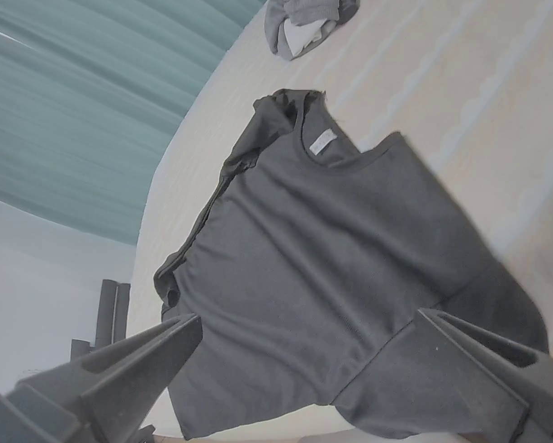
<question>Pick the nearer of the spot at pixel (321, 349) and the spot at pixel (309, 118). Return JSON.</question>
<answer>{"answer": "spot at pixel (321, 349)"}</answer>
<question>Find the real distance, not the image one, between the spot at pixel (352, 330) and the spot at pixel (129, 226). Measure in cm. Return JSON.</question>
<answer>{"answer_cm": 266.2}</answer>
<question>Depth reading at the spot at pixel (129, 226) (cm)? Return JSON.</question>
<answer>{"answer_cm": 228.8}</answer>
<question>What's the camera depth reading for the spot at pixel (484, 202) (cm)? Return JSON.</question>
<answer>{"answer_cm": 12.0}</answer>
